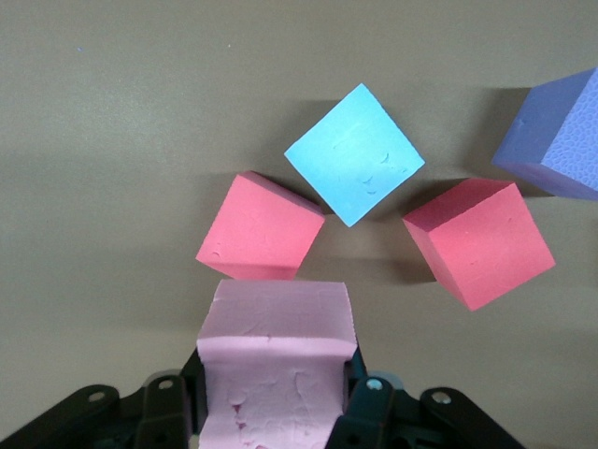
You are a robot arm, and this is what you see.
**Question:** How far is it from the light blue block @ (x=353, y=153) over to the coral-red block @ (x=259, y=227), in m? Digits only.
**Answer:** 0.071

**Question:** Say which is more distant from the camera: the light blue block @ (x=353, y=153) or the pale pink block @ (x=277, y=370).
**Answer:** light blue block

**Question:** If I drew a straight line from the pale pink block @ (x=277, y=370) to the purple block @ (x=557, y=136), how long would it be, in m? Digits only.
**Answer:** 0.209

**Question:** between the spot at pixel (x=55, y=101) and the coral-red block @ (x=259, y=227) which is further from camera
**Answer:** spot at pixel (x=55, y=101)

**Question:** From where this photo was taken, how far away is the purple block @ (x=557, y=136), in m? Digits only.
**Answer:** 0.212

**Question:** quick q: the red block @ (x=479, y=240) under 0.55 m from the cam? Return a boolean.
**Answer:** true

